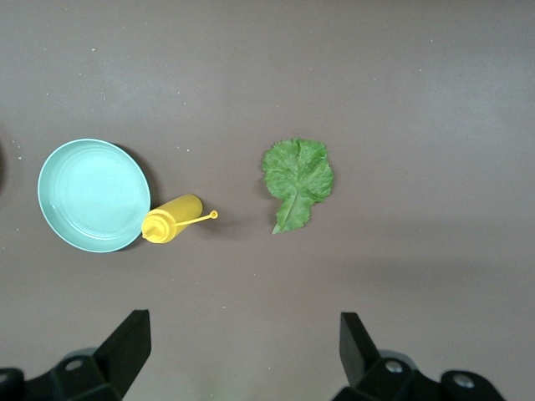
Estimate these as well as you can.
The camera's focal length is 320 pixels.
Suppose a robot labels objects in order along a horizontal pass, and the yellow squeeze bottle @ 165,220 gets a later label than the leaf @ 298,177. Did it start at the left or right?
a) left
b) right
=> b)
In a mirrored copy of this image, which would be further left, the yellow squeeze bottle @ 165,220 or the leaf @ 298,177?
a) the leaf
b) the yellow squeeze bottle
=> a)
